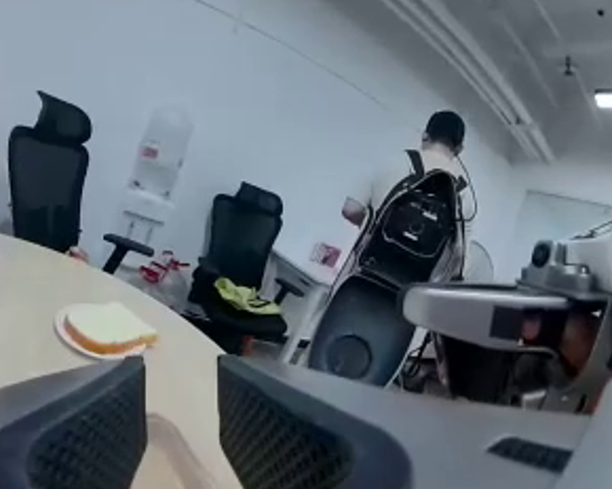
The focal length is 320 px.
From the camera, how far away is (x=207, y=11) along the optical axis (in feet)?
5.245

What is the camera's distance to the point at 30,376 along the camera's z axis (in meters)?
0.269

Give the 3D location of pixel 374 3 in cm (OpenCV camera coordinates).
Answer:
(69.7, -187.7, 228.0)

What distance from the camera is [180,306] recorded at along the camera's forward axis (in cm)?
176.8

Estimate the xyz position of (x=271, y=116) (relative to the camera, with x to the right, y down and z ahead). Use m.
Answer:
(-0.191, -0.829, 2.000)

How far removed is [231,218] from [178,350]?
1463mm

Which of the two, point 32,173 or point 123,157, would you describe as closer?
point 32,173

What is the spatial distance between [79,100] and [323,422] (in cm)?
192.7

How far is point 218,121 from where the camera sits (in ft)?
5.932

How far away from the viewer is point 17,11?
0.969m

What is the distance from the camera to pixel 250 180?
6.639ft

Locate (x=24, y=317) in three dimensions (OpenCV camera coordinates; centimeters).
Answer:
(-40.0, 12.7, 34.4)

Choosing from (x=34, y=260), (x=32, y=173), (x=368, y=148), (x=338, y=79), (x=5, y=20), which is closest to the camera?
(x=34, y=260)

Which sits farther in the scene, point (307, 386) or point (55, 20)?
point (55, 20)

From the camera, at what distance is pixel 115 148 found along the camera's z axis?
4.927 ft

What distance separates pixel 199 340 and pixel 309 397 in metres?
0.560

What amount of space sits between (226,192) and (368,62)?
5.021 ft

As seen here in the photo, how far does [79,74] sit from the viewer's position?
1281mm

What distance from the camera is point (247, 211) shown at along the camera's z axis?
1974 mm

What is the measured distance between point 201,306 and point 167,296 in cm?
22.8

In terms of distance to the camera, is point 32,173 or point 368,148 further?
point 368,148

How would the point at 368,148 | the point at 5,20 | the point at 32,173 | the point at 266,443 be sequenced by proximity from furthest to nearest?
the point at 368,148, the point at 5,20, the point at 32,173, the point at 266,443

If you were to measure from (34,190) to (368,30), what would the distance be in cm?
257.1
